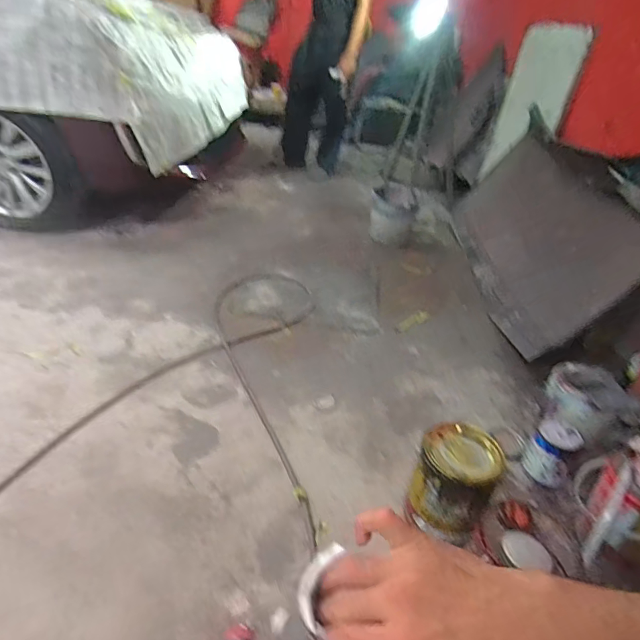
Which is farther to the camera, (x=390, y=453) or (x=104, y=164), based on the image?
(x=104, y=164)

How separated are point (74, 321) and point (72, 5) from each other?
113.9 cm

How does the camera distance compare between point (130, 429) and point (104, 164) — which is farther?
point (104, 164)

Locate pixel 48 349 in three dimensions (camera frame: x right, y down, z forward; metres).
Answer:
(-0.818, 0.088, 1.336)

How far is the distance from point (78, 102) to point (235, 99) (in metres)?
0.802

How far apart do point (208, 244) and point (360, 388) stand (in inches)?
46.93

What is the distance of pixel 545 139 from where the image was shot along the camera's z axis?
2.091 m

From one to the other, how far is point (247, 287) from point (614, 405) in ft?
4.158

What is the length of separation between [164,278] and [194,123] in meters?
0.785

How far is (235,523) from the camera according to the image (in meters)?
0.927

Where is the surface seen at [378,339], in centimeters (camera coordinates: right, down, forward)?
(20.1, 6.6, 153.2)

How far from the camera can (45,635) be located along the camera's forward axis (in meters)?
0.732

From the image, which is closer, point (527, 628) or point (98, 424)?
point (527, 628)

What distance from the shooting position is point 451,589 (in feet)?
1.004

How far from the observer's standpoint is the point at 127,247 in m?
1.929

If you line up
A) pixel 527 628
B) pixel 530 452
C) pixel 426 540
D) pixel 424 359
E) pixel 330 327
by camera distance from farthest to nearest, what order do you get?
1. pixel 330 327
2. pixel 424 359
3. pixel 530 452
4. pixel 426 540
5. pixel 527 628

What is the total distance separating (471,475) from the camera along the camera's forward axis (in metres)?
0.830

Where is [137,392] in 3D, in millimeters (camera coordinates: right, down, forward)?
(-507, 200, 1229)

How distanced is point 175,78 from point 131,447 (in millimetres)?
1606

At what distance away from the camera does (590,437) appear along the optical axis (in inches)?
41.81

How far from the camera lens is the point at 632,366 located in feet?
4.644

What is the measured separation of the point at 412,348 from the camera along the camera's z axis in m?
1.499

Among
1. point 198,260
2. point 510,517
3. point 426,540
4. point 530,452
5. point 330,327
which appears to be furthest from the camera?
point 198,260
